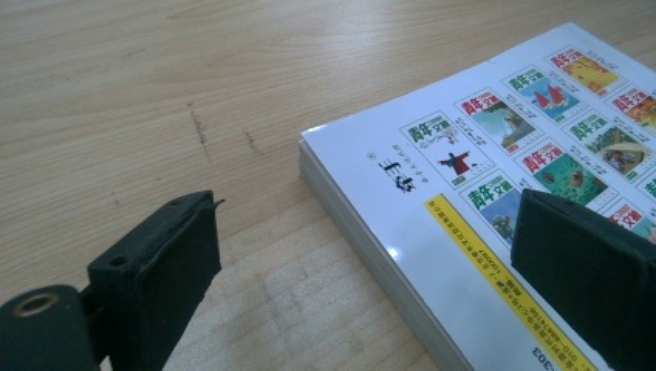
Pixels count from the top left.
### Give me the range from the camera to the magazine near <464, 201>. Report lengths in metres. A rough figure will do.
I'd estimate 0.13 m.

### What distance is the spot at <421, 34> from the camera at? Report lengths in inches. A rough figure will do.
Depth: 8 in.

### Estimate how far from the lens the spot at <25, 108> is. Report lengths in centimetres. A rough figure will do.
It's about 17 cm away.

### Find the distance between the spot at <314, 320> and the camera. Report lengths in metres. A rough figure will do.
Roughly 0.12 m.

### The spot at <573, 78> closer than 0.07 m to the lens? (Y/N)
N

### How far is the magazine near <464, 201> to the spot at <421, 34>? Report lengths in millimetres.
Around 135 mm.

